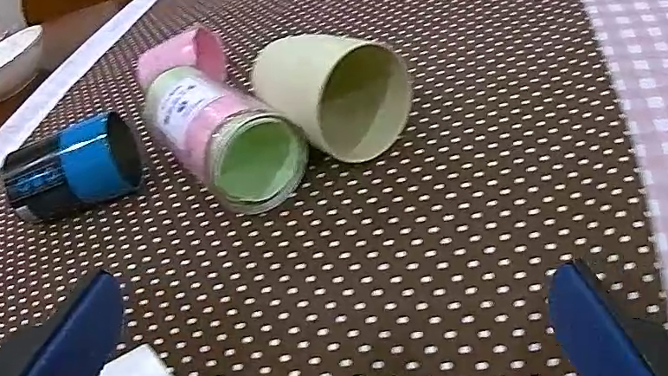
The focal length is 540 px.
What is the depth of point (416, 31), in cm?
48.6
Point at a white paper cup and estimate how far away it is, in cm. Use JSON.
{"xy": [344, 97], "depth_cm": 38.4}
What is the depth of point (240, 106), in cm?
33.3
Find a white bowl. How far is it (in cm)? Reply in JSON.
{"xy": [9, 66], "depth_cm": 66.5}
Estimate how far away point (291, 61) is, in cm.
35.6
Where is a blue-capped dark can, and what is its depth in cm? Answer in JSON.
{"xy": [90, 164], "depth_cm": 36.5}
